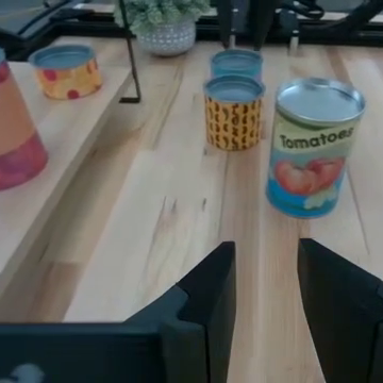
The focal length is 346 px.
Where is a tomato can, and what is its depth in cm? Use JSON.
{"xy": [313, 149], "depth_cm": 25.4}
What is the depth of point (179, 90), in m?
0.466
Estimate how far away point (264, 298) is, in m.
0.245
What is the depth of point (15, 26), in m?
0.544
